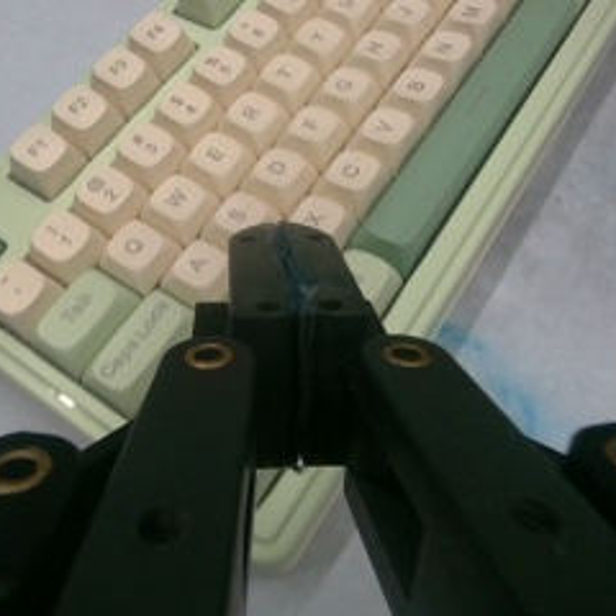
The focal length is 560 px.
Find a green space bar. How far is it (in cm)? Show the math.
Location: (404, 224)
Edges: (447, 109), (494, 141)
Apparent size = √((494 - 447)² + (141 - 109)²) = 57 px
Physical size ≈ 1.6 cm
Depth = focal length × physical size / apparent size = 560 × 1.6 / 57 = 15.7 cm
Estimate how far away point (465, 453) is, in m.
0.061
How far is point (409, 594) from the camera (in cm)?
6.7
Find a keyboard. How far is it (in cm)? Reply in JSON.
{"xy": [358, 119], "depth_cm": 16.9}
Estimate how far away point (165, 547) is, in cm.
5.0
